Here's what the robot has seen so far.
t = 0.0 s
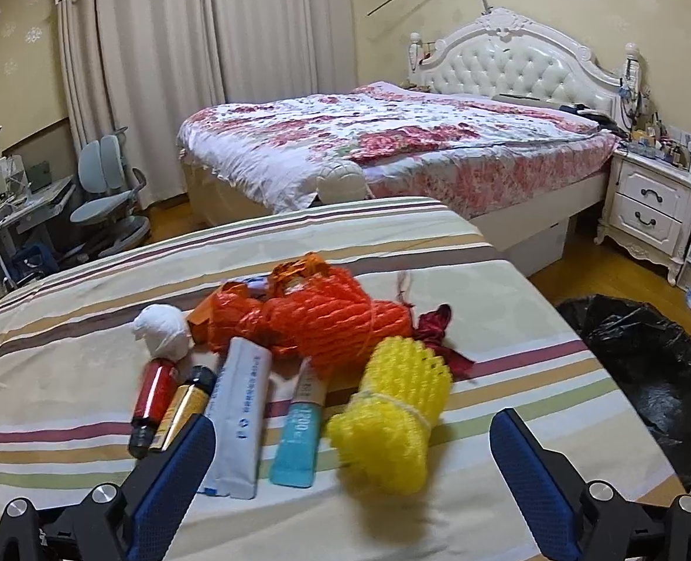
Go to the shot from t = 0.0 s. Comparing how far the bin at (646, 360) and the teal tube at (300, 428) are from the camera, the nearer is the teal tube.
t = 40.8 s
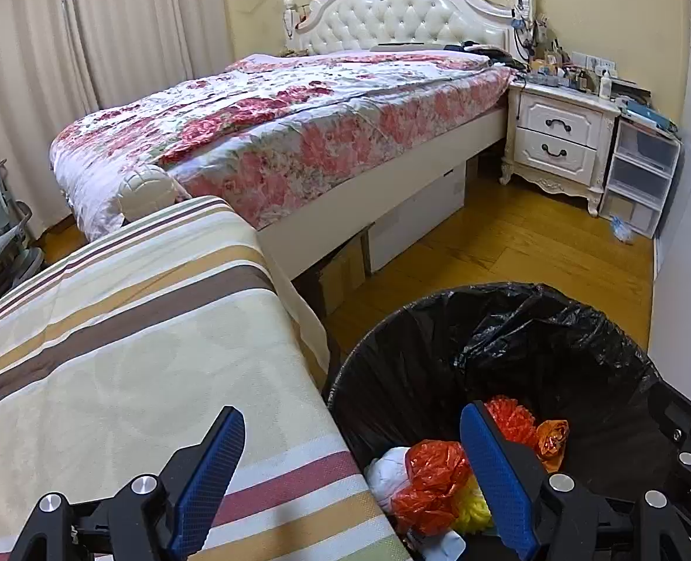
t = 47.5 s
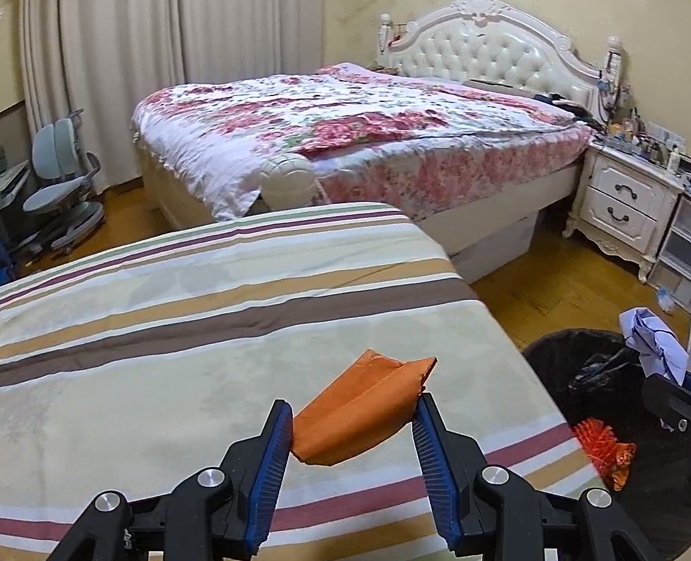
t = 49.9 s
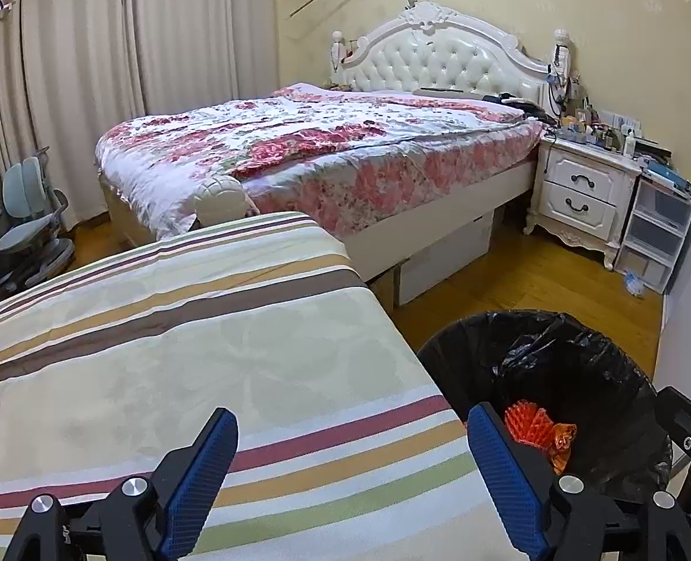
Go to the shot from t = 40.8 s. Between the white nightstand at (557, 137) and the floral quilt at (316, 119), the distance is 124.2 cm.
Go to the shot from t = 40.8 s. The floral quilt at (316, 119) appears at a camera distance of 72.5 cm.
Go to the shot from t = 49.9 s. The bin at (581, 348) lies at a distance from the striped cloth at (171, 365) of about 38.8 cm.
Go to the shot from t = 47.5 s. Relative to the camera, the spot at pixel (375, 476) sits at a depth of 15.9 cm.
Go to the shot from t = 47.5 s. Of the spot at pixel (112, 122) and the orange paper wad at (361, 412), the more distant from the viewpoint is the spot at pixel (112, 122).
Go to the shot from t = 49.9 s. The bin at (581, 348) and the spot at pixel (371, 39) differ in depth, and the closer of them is the bin at (581, 348).
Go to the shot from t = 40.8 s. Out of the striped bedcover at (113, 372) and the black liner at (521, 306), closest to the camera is the striped bedcover.
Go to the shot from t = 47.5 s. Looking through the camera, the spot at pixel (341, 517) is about 14.1 cm away.
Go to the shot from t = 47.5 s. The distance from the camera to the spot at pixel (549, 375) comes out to 32.7 cm.
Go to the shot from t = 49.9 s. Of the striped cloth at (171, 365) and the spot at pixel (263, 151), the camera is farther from the spot at pixel (263, 151).
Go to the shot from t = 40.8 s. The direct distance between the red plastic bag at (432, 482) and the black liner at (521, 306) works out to 16.0 cm.
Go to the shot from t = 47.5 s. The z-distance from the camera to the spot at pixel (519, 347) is 106.3 cm.
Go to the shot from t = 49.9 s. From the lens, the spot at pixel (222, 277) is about 31.7 cm away.
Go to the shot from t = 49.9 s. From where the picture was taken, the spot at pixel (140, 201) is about 70.2 cm away.
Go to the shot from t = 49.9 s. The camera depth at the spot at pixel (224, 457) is 9.5 cm.
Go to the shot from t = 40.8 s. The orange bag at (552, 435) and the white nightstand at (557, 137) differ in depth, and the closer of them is the orange bag.
